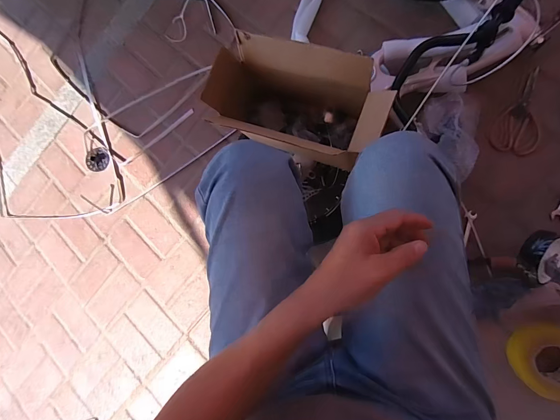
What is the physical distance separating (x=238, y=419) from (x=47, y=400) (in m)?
1.046

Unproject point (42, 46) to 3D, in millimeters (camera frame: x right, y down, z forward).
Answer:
(-792, -546, 1065)

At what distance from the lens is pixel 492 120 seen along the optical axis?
716mm

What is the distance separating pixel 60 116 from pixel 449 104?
1157 mm

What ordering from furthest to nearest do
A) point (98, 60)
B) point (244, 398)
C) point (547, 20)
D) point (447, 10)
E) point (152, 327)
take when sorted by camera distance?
point (98, 60) → point (152, 327) → point (447, 10) → point (547, 20) → point (244, 398)

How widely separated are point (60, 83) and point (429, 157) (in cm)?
118.6

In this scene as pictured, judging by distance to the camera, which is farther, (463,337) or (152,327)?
(152,327)

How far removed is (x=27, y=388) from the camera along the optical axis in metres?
1.023

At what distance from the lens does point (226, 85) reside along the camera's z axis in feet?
1.865

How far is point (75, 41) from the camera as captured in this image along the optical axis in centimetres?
104.1

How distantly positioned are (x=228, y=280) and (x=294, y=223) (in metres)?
0.110

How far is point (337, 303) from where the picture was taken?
0.273 m

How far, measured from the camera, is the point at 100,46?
40.08 inches

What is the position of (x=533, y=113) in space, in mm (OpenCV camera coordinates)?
(587, -223, 699)

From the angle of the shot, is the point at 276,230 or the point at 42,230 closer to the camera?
the point at 276,230

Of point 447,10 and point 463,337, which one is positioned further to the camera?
point 447,10

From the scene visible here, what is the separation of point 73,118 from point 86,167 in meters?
0.174

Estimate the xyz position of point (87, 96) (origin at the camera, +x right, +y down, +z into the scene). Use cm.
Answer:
(-61.9, -36.7, 102.3)

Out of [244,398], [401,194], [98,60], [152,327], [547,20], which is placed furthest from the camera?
[98,60]

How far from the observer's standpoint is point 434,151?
36.5 cm

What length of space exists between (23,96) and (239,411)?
126.8cm

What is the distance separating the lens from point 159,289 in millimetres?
922

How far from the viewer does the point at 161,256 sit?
3.046 feet
